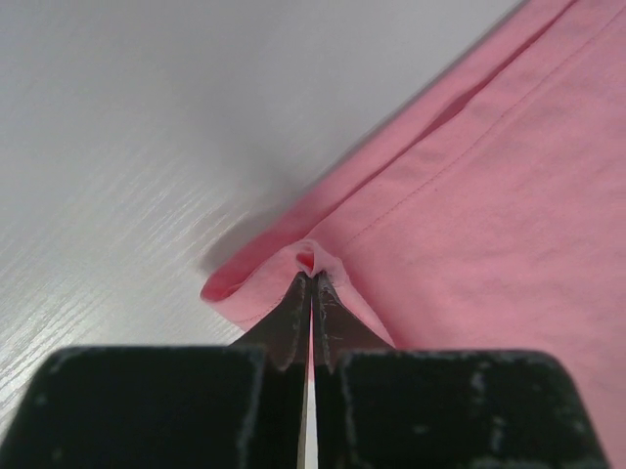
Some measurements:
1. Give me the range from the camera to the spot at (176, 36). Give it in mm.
I'd estimate 133 millimeters.
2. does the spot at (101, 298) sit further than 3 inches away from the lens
Yes
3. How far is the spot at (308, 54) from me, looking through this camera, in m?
Roughly 0.141 meters.
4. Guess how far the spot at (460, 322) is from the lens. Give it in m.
Roughly 0.205 meters from the viewpoint.
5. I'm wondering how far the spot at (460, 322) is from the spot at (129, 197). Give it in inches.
Approximately 7.0 inches.
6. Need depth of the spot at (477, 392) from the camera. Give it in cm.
Roughly 2.9 centimeters from the viewpoint.
